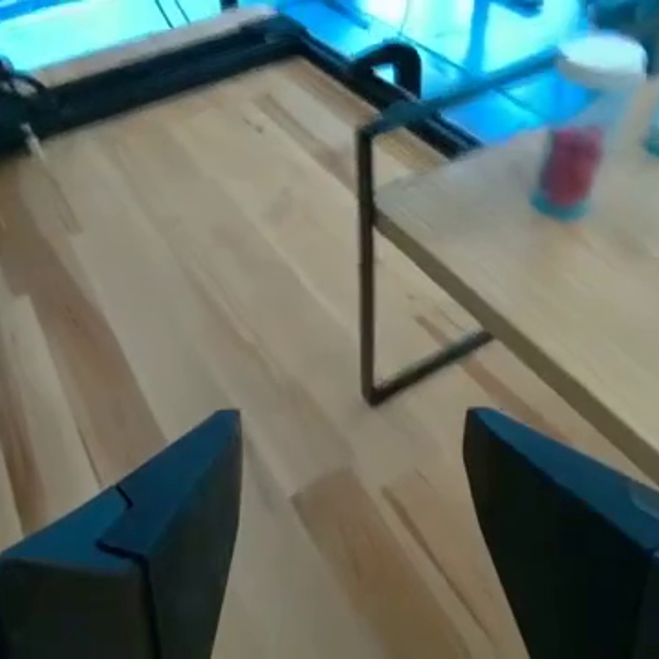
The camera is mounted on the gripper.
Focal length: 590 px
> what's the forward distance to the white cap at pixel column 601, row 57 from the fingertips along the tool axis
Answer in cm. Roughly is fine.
Around 12 cm.
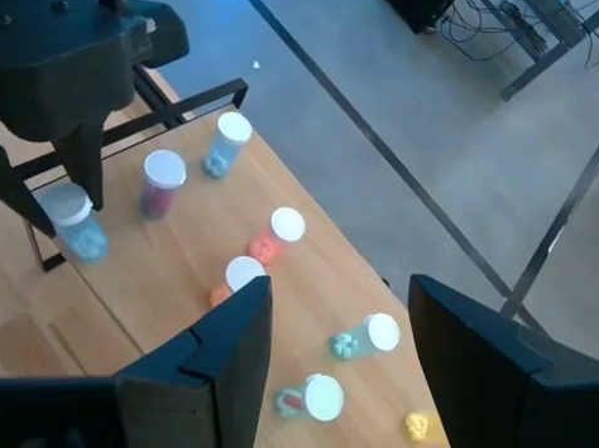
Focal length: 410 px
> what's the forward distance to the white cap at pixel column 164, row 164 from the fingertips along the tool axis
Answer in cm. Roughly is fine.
Around 17 cm.
